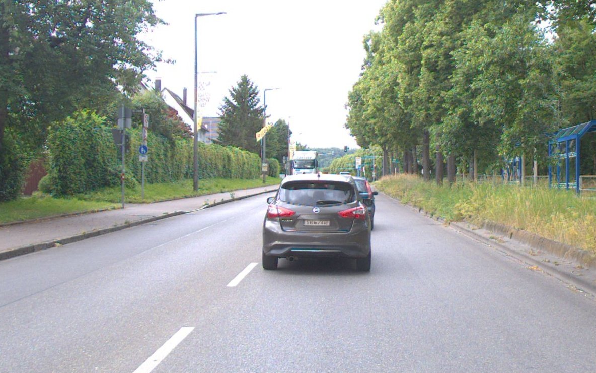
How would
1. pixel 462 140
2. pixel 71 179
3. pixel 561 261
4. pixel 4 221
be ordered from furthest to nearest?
pixel 71 179 → pixel 462 140 → pixel 4 221 → pixel 561 261

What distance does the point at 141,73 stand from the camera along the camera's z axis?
2749cm

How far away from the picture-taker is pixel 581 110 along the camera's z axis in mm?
60406

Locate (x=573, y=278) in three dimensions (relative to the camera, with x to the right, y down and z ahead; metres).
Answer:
(4.19, 1.34, 12.11)

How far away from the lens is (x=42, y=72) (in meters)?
25.3

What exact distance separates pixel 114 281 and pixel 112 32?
48.4 ft

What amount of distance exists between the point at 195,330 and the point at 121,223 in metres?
17.9

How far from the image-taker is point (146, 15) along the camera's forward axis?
30244mm

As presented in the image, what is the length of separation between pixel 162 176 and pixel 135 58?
25.0m

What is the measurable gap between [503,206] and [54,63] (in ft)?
47.0

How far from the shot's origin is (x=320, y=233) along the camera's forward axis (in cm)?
1247

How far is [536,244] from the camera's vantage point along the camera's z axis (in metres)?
16.3

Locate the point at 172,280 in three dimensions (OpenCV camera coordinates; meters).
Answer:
(-1.84, 1.33, 12.29)

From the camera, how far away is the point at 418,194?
40427 mm

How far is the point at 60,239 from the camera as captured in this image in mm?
19280

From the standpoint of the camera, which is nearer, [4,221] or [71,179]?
[4,221]

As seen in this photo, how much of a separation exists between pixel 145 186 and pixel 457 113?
18677mm

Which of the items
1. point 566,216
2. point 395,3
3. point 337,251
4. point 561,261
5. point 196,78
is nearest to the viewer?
point 337,251

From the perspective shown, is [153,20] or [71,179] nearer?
[153,20]

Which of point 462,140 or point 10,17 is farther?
point 462,140

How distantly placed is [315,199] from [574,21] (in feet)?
32.0

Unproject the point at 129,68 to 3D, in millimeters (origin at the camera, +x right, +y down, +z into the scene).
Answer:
(-5921, -3952, 29156)

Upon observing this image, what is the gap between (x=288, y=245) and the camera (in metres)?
12.5
